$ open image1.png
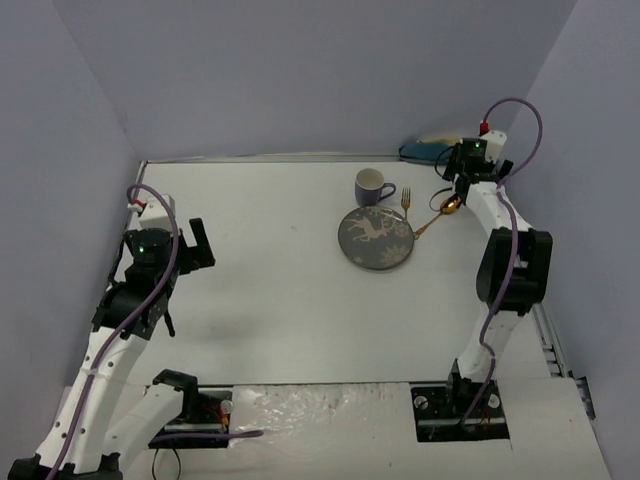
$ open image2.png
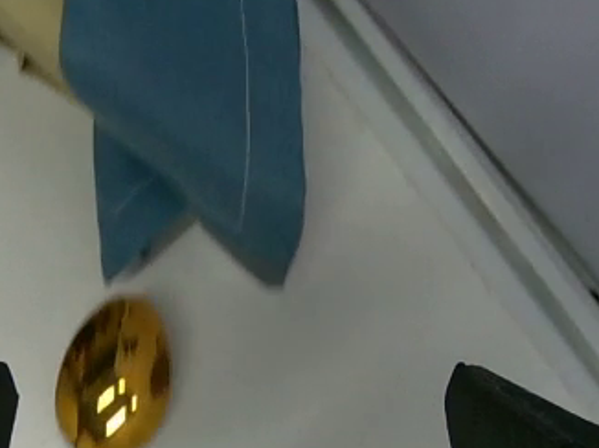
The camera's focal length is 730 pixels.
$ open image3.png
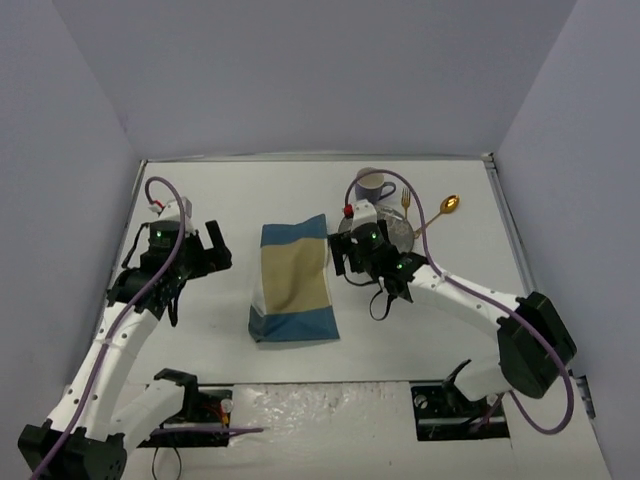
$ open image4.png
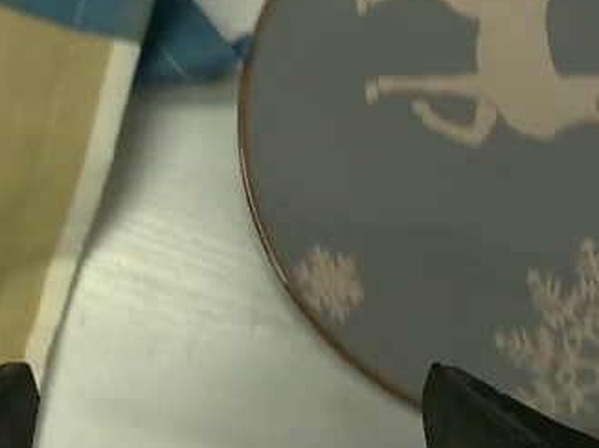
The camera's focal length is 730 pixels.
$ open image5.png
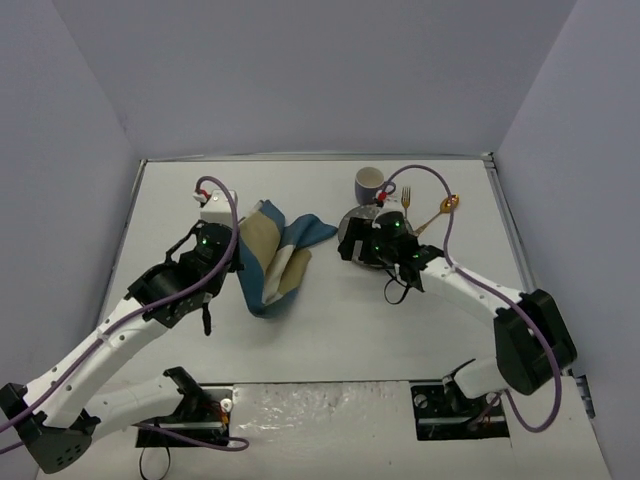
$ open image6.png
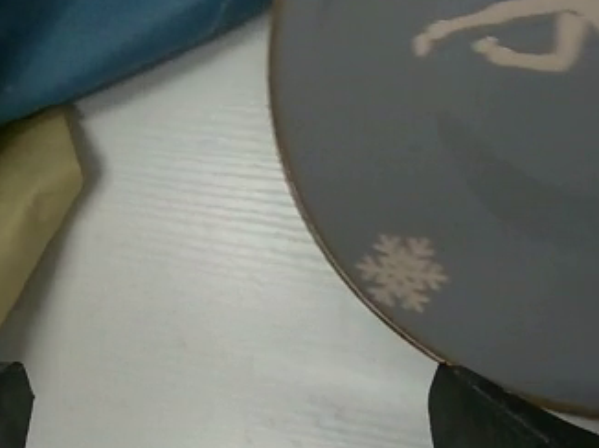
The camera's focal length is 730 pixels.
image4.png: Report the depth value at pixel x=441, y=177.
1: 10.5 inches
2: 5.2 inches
1: 10.5 inches
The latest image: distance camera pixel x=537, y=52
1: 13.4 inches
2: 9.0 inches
2: 9.0 inches
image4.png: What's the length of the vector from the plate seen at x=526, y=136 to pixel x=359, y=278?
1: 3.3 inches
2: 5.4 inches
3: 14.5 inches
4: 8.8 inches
1: 3.3 inches
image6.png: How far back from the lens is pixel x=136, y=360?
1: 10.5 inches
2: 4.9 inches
1: 10.5 inches
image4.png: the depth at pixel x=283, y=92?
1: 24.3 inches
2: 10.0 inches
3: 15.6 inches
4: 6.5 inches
2: 10.0 inches
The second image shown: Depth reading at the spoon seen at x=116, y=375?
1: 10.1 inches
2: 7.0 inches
1: 10.1 inches
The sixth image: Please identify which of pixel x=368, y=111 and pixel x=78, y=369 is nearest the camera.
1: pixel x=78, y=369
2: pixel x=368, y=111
2: pixel x=368, y=111
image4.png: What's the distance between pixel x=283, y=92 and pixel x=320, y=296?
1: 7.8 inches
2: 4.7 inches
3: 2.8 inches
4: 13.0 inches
3: 2.8 inches
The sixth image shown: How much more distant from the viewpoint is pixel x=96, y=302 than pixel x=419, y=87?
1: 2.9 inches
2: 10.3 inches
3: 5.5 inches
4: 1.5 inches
4: 1.5 inches
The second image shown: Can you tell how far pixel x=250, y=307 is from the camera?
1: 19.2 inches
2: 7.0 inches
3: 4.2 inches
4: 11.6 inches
4: 11.6 inches
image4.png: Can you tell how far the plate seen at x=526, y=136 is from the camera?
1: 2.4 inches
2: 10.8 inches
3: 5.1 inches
2: 10.8 inches
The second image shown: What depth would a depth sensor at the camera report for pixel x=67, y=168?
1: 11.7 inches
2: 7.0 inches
1: 11.7 inches
